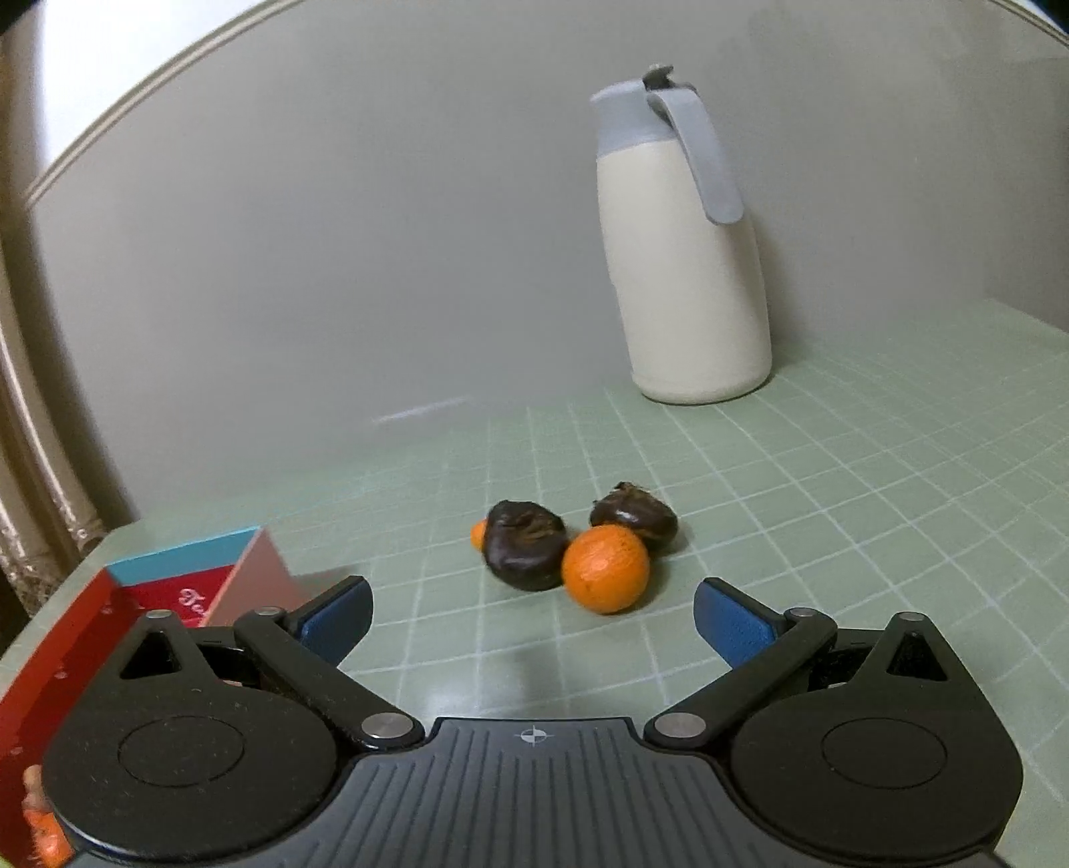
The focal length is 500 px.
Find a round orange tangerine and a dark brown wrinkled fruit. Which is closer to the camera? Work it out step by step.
Round orange tangerine: at (605, 568), depth ≈ 19.8 cm
Dark brown wrinkled fruit: at (525, 545), depth ≈ 24.1 cm
Comparison: 19.8 < 24.1
Closer: round orange tangerine
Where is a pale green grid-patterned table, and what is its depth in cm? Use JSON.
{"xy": [836, 508], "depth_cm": 22.8}
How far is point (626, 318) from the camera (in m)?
0.393
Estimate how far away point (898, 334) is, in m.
0.408
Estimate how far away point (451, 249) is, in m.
0.449
